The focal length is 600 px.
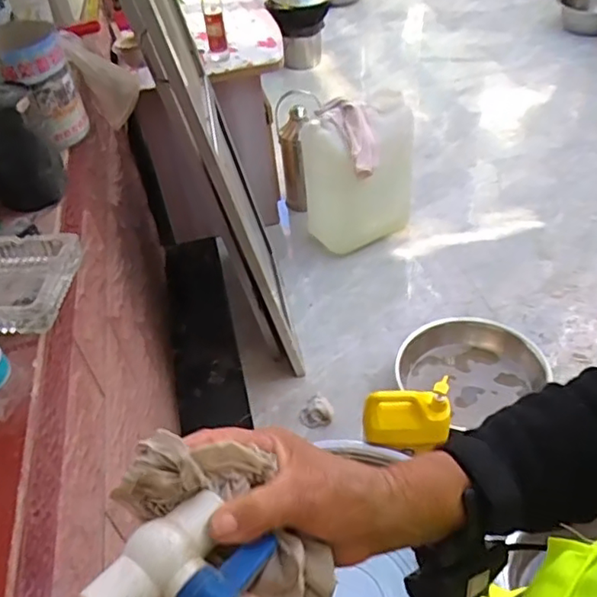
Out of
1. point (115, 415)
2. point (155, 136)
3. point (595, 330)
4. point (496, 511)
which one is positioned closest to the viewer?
point (496, 511)

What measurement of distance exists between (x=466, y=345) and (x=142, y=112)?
131.7cm

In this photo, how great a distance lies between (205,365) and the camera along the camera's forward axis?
1880 mm

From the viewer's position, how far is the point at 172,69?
3.854 feet

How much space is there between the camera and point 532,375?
5.615ft

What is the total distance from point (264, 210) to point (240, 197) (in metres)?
0.56

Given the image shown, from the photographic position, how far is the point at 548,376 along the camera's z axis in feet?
5.72

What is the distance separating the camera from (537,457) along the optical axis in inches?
13.25

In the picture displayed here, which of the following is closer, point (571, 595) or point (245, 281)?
point (571, 595)

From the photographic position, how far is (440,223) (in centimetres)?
250.2

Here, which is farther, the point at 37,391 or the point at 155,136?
the point at 155,136

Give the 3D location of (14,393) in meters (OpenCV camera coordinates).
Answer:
(-0.291, 0.098, 0.609)

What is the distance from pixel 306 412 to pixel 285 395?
10.1 cm

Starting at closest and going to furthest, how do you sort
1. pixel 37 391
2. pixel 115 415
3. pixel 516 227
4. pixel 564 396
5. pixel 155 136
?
pixel 564 396, pixel 37 391, pixel 115 415, pixel 155 136, pixel 516 227

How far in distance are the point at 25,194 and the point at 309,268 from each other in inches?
64.22

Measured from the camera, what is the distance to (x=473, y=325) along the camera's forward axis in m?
1.83

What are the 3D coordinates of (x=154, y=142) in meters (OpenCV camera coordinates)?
(-0.522, -0.564, 2.200)

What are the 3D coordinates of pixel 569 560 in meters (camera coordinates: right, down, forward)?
(0.140, 0.135, 0.304)

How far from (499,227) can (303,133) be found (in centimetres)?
86.7

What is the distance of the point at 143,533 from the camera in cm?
27.0

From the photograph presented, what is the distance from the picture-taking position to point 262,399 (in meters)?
1.78

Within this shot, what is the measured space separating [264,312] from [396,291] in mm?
598
